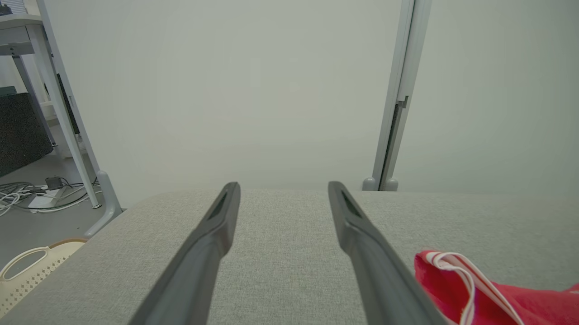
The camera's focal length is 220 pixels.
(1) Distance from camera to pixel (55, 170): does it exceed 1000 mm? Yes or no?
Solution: yes
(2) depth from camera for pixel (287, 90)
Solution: 646 mm
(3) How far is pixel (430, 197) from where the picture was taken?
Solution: 410 mm
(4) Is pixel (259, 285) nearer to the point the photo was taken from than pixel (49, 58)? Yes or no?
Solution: yes
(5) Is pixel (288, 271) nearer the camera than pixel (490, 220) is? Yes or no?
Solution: yes
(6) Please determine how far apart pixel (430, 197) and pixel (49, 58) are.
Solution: 1192 mm
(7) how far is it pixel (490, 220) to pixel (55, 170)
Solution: 2074 mm
